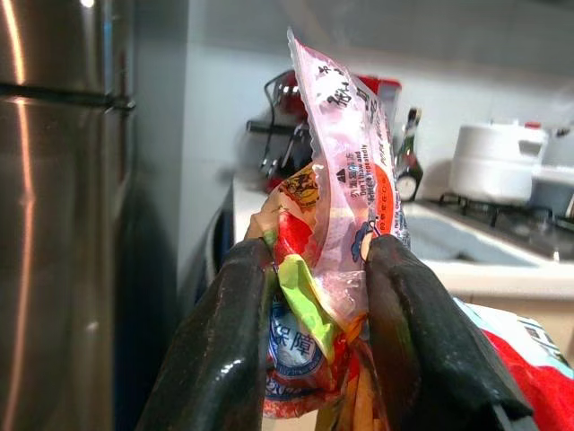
Q1. Determine whether point (132,45) is positioned farther from the camera than point (282,255).
A1. yes

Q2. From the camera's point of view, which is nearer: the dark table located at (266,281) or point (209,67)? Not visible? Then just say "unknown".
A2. unknown

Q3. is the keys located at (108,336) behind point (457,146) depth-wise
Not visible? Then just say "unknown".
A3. unknown

Q4. Estimate the true distance between point (461,288) and point (184,260). Use cm.
A4. about 71.5 cm

